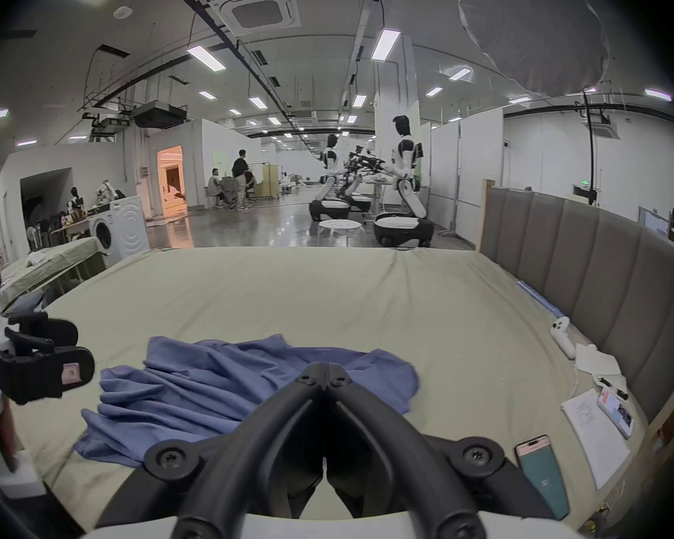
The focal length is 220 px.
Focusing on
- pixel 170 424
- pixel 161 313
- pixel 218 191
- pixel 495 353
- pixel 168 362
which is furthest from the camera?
pixel 218 191

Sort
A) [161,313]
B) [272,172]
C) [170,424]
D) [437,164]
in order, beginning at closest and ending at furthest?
[170,424]
[161,313]
[437,164]
[272,172]

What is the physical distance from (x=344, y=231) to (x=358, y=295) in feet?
3.160

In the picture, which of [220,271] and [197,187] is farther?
[197,187]

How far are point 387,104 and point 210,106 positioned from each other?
631.5cm

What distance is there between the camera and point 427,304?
576 millimetres

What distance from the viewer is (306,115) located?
22.556 feet

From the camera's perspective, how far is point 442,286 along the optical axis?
0.676 m

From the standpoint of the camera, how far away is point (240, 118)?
20.958 ft

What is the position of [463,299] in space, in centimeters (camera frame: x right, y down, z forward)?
(37.6, 8.8, 59.3)

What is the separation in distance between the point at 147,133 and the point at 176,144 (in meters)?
1.437

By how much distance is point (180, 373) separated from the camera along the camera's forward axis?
0.306 metres

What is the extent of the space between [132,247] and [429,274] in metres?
3.108

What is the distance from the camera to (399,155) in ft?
7.324

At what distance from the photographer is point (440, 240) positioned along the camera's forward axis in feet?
9.885

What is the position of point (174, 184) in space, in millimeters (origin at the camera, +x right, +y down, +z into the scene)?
(-5561, -3000, 5957)

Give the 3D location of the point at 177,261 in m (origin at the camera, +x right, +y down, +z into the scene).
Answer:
(-0.734, -0.040, 0.857)

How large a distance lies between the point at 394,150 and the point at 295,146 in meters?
5.760

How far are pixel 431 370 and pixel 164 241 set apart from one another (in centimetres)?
425.0

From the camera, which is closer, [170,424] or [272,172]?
[170,424]

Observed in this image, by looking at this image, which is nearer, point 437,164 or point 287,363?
point 287,363

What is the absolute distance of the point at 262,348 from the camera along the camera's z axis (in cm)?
39.4

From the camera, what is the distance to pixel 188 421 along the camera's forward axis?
227 millimetres
